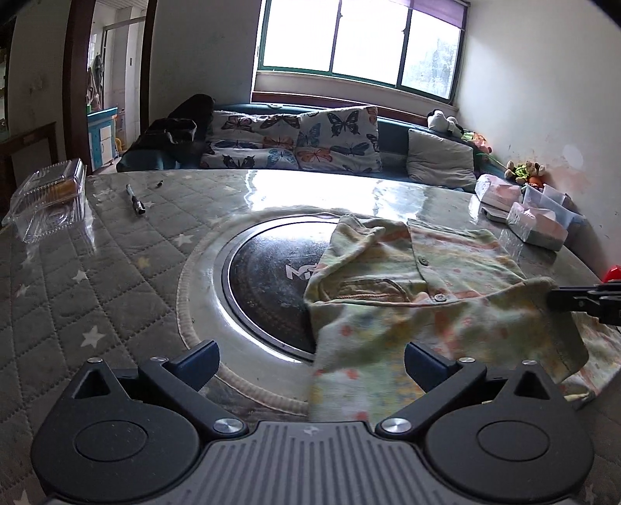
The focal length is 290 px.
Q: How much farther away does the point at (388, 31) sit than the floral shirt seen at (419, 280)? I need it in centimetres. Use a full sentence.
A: The range offset of the point at (388, 31) beyond the floral shirt seen at (419, 280) is 170.2 centimetres.
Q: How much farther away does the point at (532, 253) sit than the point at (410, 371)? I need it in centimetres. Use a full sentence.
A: The range offset of the point at (532, 253) beyond the point at (410, 371) is 28.5 centimetres.
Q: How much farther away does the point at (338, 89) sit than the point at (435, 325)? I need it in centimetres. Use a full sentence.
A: The range offset of the point at (338, 89) beyond the point at (435, 325) is 201.9 centimetres.
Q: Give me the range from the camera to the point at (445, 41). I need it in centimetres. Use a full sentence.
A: The z-distance from the camera to the point at (445, 41) is 204.3 centimetres.
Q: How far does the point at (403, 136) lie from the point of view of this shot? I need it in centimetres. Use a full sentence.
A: Looking through the camera, the point at (403, 136) is about 187.8 centimetres away.
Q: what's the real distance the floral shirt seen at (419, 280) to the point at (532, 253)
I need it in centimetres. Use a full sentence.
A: Going straight from the floral shirt seen at (419, 280) to the point at (532, 253) covers 31.6 centimetres.
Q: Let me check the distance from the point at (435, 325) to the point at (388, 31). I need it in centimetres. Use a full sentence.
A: The actual distance between the point at (435, 325) and the point at (388, 31) is close to 305.2 centimetres.
